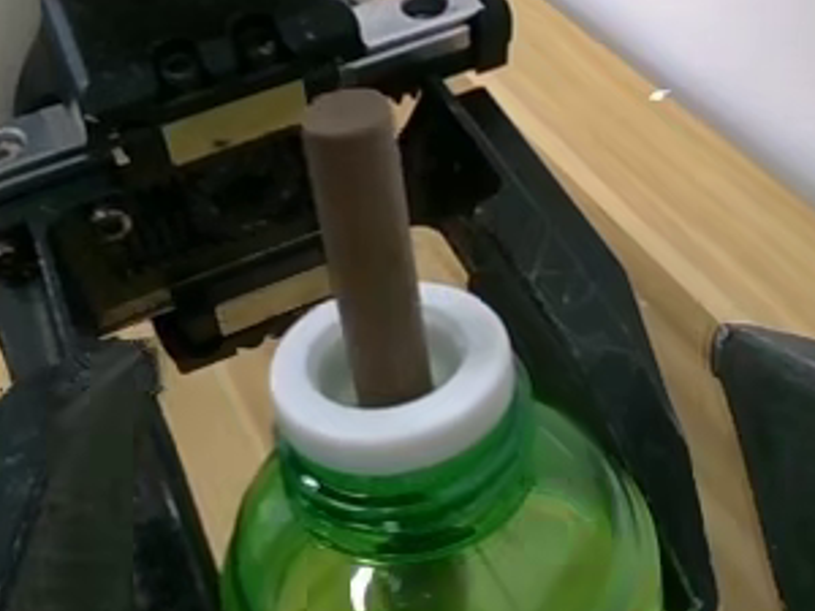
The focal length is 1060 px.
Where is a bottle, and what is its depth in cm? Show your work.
Position in the image: (444, 598)
Edge pixels: (224, 581), (658, 581)
Size in the image = 658 − 224 = 434 px
True size ≈ 4.2 cm
Distance = focal length × true size ÷ size in the image = 1060 × 4.2 ÷ 434 = 10.3 cm
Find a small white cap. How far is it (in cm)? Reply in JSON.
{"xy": [414, 435], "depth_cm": 8.6}
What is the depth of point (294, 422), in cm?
8.8
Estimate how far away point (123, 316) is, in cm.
15.3
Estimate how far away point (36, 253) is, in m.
0.14
